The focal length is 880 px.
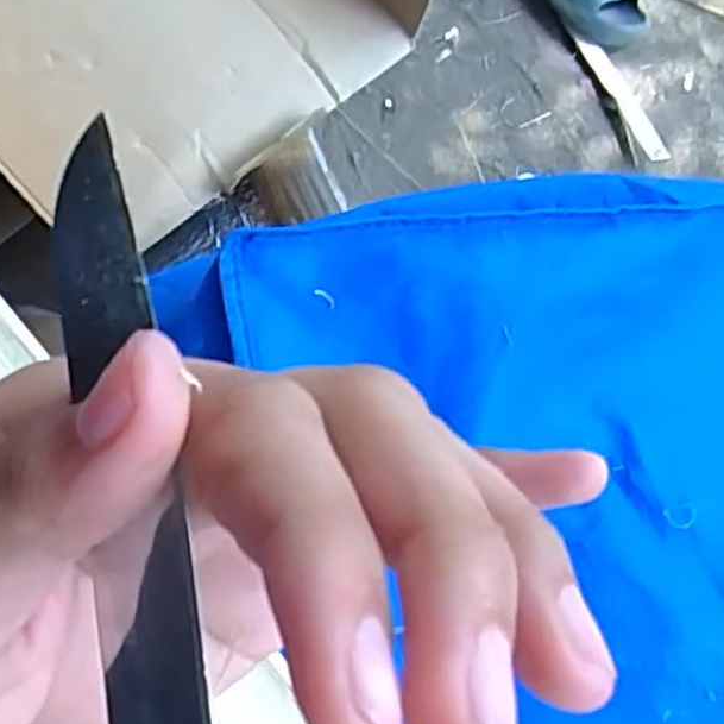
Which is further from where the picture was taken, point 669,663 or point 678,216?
point 678,216

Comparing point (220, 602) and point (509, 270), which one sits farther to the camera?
point (509, 270)

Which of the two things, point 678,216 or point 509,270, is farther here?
point 678,216

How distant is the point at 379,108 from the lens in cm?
114.9

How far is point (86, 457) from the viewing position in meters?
0.102

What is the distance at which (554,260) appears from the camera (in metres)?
0.357

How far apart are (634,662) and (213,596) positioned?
0.240 meters

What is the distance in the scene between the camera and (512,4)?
122.4 cm

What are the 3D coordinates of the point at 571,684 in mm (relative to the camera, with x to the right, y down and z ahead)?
(25, 38, 107)

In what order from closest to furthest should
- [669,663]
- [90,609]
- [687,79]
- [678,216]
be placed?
[90,609], [669,663], [678,216], [687,79]

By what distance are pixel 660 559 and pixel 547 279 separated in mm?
123

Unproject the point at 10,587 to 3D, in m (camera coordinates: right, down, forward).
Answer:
(-0.045, 0.029, 0.112)

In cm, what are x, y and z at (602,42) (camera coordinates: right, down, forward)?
(33.3, -44.5, 120.6)

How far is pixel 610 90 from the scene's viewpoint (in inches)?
46.15

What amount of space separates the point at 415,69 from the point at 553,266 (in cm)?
90.9

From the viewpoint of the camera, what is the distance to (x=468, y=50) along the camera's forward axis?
1198mm

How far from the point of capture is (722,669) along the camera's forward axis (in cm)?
34.6

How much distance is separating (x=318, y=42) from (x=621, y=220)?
247mm

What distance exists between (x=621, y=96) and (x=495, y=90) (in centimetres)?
16.9

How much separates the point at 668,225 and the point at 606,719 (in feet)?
0.661

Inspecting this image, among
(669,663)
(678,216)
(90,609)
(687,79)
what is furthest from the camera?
(687,79)

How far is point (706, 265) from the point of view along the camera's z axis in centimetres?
39.7

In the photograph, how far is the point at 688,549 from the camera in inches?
14.58
